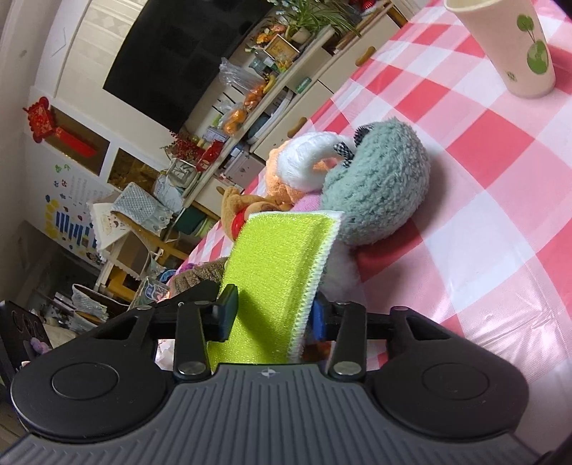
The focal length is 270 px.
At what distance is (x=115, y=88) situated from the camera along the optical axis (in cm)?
130.7

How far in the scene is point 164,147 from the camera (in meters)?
1.635

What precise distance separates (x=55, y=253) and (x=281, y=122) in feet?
11.568

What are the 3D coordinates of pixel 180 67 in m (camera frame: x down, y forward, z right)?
(-0.924, 1.252, -0.533)

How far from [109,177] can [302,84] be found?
164.6 cm

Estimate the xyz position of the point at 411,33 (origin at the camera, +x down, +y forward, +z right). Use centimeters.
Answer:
(-28.3, 26.9, 19.5)

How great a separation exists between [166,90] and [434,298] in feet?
5.462

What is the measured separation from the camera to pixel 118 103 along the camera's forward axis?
1.421 meters

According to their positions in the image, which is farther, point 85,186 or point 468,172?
point 85,186

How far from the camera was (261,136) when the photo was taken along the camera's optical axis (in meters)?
1.304

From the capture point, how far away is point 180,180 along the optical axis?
160.0cm

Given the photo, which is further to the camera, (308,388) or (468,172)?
(468,172)

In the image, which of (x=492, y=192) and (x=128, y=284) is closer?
(x=492, y=192)

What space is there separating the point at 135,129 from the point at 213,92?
618mm

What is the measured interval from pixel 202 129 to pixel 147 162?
508 mm

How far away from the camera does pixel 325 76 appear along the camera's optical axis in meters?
1.080

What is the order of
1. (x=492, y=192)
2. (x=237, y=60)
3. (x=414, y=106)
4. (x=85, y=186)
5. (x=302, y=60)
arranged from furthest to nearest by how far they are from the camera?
(x=85, y=186)
(x=237, y=60)
(x=302, y=60)
(x=414, y=106)
(x=492, y=192)

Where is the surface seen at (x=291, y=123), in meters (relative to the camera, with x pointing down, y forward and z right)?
(-0.521, 1.240, 0.079)

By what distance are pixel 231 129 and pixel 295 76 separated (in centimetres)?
41.3

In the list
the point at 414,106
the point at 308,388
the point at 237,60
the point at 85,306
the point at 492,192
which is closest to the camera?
the point at 308,388

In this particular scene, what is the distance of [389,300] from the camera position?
142 millimetres

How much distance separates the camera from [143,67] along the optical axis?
123.3cm

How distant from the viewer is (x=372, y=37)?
0.931m
